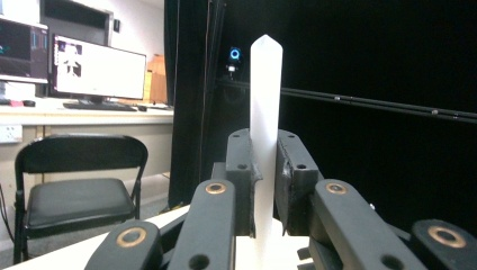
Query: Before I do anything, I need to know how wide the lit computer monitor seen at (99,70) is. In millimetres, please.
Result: Roughly 343 millimetres.
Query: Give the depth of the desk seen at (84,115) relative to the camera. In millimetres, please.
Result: Roughly 1443 millimetres.
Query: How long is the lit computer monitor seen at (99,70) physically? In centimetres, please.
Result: Roughly 60.8 centimetres.
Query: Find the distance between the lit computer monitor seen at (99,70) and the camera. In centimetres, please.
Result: Roughly 170.7 centimetres.
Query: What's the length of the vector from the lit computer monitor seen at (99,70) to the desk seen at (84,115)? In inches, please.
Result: Roughly 17.1 inches.
